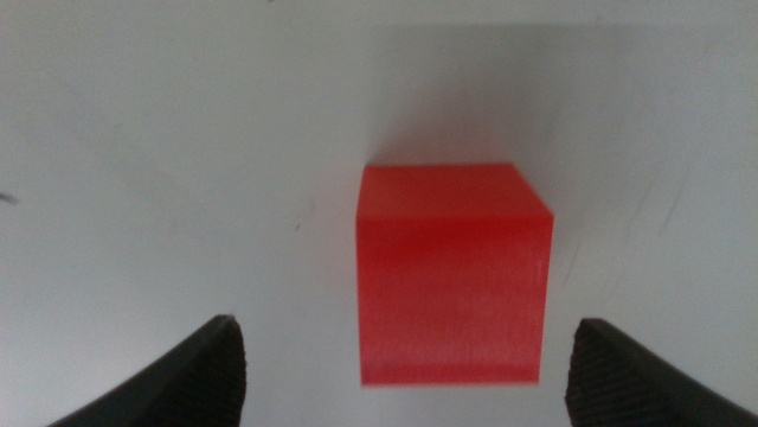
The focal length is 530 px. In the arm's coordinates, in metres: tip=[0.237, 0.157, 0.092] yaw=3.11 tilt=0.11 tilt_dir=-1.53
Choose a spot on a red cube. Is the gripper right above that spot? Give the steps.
Red cube: at (454, 273)
Spot straight below the gripper: (402, 330)
Offset right in the picture ≈ 0.013 m
Offset up in the picture ≈ 0.015 m
Picture right, in the arm's axes = (cos(yaw), sin(yaw)) = (cos(3.11), sin(3.11)) = (-1.000, 0.032)
Picture up, in the arm's axes = (-sin(yaw), cos(yaw)) = (-0.032, -1.000)
Move = offset right × picture right + offset up × picture up = 0.013 × (-1.000, 0.032) + 0.015 × (-0.032, -1.000) = (-0.013, -0.015) m
Target = tip + move = (0.237, 0.157) + (-0.013, -0.015) = (0.224, 0.142) m
Length of the move = √((-0.013)² + (-0.015)²) = 0.01985 m
Lined up (within 0.02 m)? 0.01985 < 0.02, so yes
